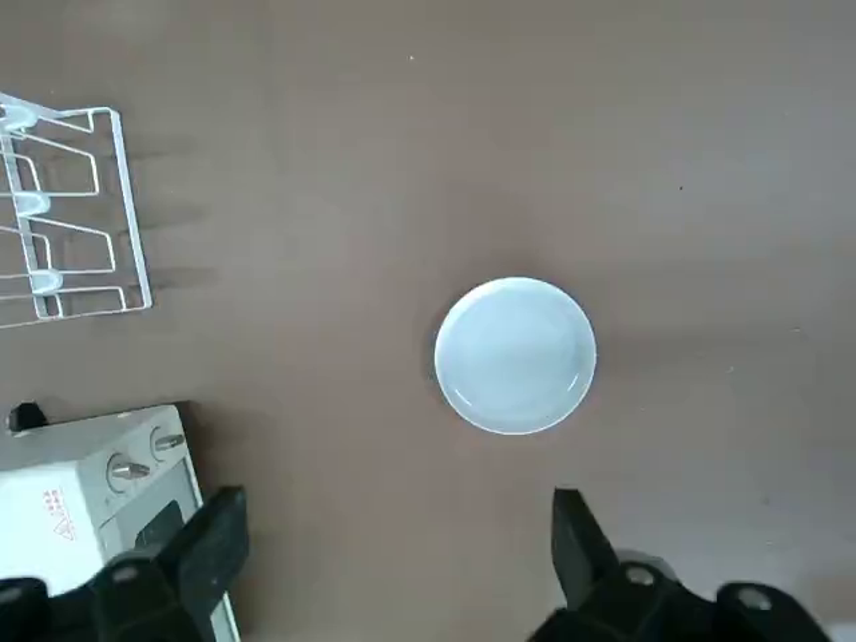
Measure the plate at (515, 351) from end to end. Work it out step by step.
Actual size ~ 18.5 cm
Opposite edges: (435, 355), (595, 355)
Size in pixels = 595 - 435 = 160 px
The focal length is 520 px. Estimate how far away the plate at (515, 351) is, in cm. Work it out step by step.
Depth = focal length * actual size / size in pixels = 520 * 18.5 / 160 = 60.1 cm
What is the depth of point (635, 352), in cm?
61.5
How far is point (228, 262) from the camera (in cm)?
61.2
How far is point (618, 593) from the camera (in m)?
0.09
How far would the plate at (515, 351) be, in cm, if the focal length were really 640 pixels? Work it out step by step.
Depth = focal length * actual size / size in pixels = 640 * 18.5 / 160 = 74.0 cm
